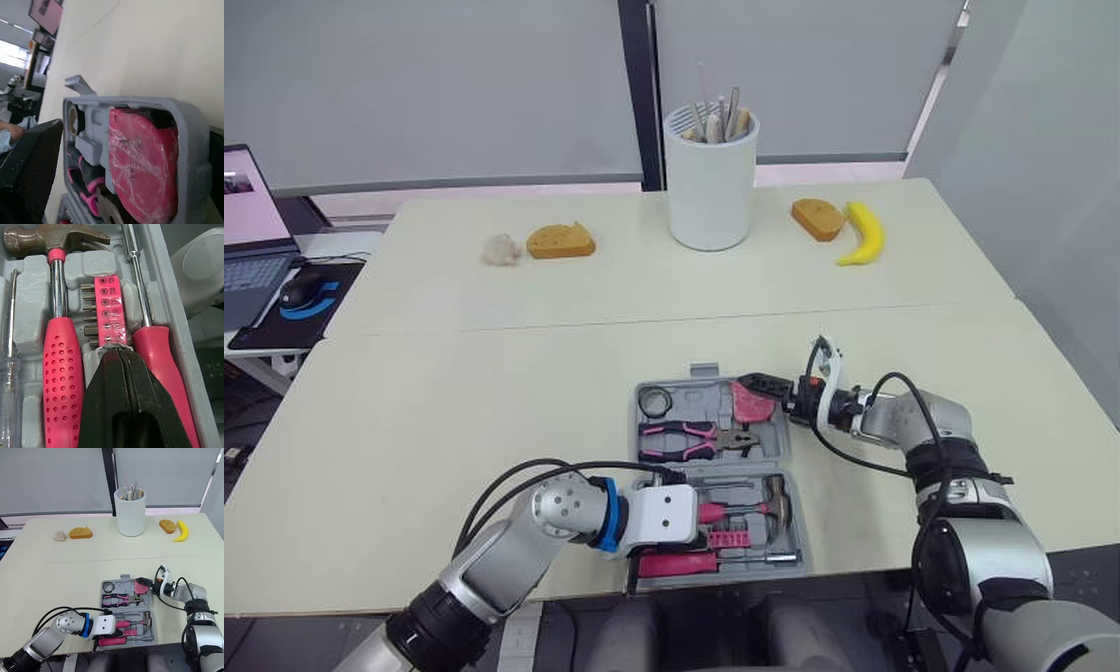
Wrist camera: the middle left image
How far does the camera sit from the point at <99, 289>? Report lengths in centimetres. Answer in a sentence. The point at <99, 289> is at a depth of 11.4 cm.
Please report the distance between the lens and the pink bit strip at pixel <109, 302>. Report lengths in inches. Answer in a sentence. From where the picture was taken, the pink bit strip at pixel <109, 302> is about 4.4 in away.
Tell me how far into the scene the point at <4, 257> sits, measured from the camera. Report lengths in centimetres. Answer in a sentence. The estimated depth of the point at <4, 257> from the camera is 11.9 cm.
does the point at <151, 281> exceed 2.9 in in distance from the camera yep
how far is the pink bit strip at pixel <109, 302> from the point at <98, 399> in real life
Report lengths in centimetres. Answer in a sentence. The straight-line distance between the point at <98, 399> and the pink bit strip at pixel <109, 302> is 6.4 cm.
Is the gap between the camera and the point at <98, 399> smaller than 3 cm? nope
